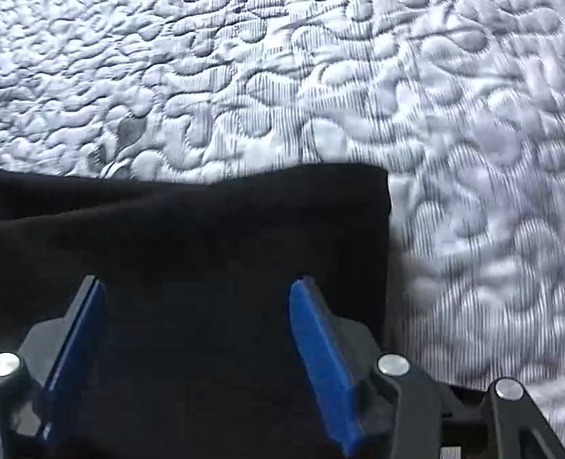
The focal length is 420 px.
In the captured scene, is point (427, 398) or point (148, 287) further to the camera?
point (148, 287)

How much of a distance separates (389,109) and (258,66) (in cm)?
8.2

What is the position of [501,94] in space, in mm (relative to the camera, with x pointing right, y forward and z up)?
(114, 183, 63)

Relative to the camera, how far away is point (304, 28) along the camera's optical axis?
0.229m

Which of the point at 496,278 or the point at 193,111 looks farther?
the point at 193,111

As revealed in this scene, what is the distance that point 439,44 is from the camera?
0.655 ft

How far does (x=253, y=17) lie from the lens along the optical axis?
0.798 ft

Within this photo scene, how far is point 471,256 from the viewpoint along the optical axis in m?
0.177

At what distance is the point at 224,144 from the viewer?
0.741 feet

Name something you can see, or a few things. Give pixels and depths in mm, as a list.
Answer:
- pants [162, 235]: 195 mm

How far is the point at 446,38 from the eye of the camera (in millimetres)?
199

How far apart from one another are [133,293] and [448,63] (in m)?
0.202

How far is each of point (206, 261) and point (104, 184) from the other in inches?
3.32

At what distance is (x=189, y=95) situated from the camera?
24.2 cm

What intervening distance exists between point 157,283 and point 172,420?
0.224ft

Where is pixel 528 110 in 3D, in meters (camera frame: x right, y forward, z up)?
(0.127, 0.177, 0.054)

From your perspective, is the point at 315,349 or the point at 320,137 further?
the point at 320,137

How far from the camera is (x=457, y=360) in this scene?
0.173 m
